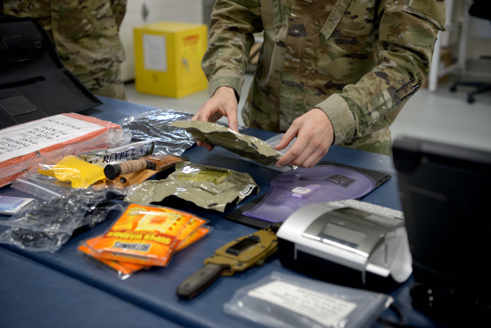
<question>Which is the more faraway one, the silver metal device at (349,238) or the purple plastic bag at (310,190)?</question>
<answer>Of the silver metal device at (349,238) and the purple plastic bag at (310,190), the one farther from the camera is the purple plastic bag.</answer>
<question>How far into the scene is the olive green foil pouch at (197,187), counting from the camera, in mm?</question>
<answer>The z-distance from the camera to the olive green foil pouch at (197,187) is 1113 mm.</answer>
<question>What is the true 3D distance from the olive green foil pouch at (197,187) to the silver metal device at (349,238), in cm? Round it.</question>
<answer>Measured point to point, the olive green foil pouch at (197,187) and the silver metal device at (349,238) are 31 cm apart.</answer>
